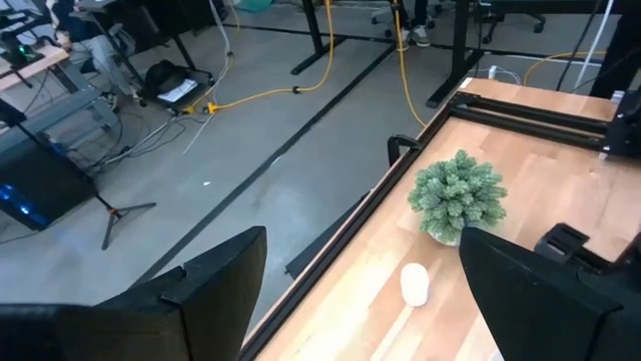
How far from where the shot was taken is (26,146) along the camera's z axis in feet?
6.879

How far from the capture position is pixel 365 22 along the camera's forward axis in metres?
3.596

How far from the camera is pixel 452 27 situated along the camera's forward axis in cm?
305.8

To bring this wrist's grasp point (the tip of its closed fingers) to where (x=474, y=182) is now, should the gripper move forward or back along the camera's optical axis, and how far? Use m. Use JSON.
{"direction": "forward", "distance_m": 0.378}

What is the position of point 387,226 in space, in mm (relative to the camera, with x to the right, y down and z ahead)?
(123, 82, 626)

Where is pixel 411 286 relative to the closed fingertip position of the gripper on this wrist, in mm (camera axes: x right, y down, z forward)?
(118, 131, 363)

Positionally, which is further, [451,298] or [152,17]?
[152,17]

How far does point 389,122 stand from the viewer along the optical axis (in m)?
2.261

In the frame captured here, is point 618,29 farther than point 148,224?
No

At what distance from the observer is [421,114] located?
7.368 feet

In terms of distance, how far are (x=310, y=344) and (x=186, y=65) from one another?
145.06 inches

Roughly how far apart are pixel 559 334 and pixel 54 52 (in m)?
3.038

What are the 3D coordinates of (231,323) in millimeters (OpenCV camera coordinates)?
(-23, 36, 83)

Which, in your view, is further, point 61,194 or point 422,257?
point 61,194

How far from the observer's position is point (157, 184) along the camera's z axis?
7.709ft

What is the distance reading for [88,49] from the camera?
309.9 centimetres

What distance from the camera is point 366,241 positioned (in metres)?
0.613

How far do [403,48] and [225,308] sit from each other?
324.8 cm

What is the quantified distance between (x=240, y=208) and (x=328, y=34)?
245.4 centimetres

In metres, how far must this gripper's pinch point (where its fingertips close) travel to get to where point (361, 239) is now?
0.520

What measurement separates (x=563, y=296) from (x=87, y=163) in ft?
10.629

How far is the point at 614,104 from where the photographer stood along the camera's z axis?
700 mm

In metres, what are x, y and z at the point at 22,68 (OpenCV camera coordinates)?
(-1.956, -0.744, 2.087)

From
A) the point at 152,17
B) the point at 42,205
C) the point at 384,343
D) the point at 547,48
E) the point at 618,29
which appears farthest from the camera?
the point at 152,17

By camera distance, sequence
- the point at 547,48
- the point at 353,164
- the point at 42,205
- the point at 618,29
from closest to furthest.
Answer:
the point at 618,29 → the point at 353,164 → the point at 42,205 → the point at 547,48

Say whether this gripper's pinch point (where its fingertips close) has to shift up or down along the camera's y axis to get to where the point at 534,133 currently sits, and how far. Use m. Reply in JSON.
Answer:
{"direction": "up", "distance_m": 0.126}

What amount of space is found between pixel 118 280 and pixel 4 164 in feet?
3.629
